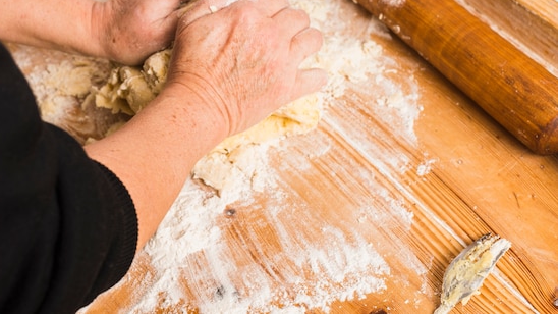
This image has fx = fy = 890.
Q: Along the viewing direction, how far away is the dough at (x=151, y=84), in centimetres? Digits only.
A: 89.1
